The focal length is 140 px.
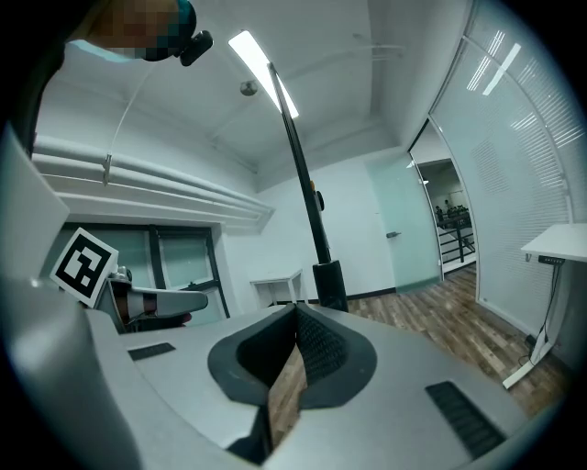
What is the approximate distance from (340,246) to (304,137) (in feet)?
7.943

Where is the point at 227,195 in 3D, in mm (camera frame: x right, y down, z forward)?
(-902, -531, 1723)

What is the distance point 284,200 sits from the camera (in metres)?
2.778

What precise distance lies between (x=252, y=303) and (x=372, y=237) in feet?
7.875

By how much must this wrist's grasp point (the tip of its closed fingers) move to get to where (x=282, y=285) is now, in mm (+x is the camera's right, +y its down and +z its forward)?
(-270, 995, 2731)

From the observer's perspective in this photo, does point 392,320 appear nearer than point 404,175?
Yes

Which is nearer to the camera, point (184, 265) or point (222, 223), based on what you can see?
point (184, 265)

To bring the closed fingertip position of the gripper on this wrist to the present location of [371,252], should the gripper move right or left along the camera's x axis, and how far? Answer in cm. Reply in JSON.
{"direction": "right", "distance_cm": 130.7}

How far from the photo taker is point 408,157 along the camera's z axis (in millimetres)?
1851

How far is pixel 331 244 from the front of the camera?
7.980ft

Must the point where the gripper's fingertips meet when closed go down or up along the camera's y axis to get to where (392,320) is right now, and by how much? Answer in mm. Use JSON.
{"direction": "down", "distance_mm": 1026}

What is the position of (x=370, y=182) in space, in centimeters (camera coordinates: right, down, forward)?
(129.8, -92.4, 215.1)

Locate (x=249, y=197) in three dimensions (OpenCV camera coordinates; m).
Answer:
(-0.722, -0.591, 2.075)

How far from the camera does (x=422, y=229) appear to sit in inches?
71.40

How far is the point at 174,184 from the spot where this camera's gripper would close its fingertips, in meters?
1.712

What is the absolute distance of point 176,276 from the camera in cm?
150.7

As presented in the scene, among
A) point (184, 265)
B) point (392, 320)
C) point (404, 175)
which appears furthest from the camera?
point (404, 175)

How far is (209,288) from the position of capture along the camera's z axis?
6.337 ft

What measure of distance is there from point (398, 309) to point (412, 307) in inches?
8.12

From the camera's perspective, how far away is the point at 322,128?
2498mm

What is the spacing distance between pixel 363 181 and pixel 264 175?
2.121 m

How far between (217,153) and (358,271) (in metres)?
3.269

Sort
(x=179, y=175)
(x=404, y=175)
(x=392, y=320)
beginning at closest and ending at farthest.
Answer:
(x=179, y=175) < (x=392, y=320) < (x=404, y=175)

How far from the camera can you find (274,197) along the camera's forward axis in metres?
2.872

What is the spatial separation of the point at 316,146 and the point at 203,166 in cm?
217.0

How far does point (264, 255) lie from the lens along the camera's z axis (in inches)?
116.69
